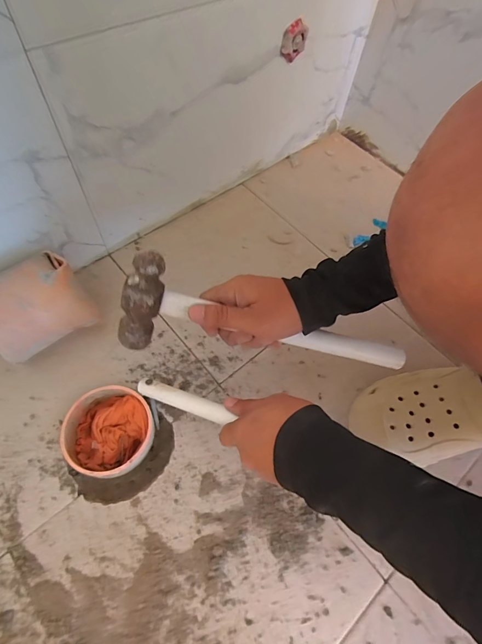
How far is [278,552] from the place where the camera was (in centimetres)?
39.2

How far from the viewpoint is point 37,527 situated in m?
0.39

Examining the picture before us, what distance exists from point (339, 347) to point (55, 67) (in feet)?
1.41

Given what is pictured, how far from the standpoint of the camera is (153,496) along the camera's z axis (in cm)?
41.6

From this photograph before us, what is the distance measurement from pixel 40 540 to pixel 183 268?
0.41 m

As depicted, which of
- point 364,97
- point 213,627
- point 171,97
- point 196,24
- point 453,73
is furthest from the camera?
point 364,97

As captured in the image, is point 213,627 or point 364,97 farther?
point 364,97

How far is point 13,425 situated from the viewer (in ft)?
1.46

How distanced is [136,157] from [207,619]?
1.872 feet

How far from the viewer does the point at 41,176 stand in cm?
42.3

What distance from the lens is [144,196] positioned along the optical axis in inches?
21.41

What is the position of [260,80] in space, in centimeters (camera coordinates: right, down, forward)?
(3.0, -37.3, 53.4)

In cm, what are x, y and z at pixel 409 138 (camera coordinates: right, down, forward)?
(32.7, -35.6, 66.9)

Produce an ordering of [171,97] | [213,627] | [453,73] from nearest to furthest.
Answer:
[213,627]
[171,97]
[453,73]

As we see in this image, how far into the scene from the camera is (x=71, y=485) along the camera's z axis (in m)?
0.42

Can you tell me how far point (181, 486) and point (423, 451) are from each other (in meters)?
0.29

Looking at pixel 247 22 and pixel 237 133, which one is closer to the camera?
pixel 247 22

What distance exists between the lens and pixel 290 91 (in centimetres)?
59.7

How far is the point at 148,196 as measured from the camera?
54.9cm

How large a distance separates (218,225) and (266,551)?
20.25 inches

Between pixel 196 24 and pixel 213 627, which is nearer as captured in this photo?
pixel 213 627

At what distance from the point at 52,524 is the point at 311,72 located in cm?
77.3

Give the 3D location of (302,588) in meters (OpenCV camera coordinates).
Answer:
(0.068, 0.294, 0.381)
